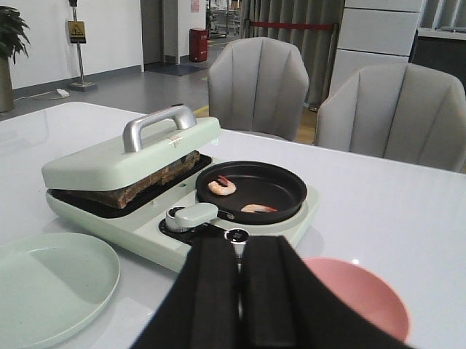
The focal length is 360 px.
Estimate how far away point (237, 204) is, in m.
0.52
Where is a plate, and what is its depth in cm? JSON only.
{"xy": [59, 278], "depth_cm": 43.9}
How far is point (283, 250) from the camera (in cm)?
9.9
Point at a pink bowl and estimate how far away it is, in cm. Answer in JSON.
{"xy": [366, 294], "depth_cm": 40.4}
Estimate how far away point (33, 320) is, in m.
0.38
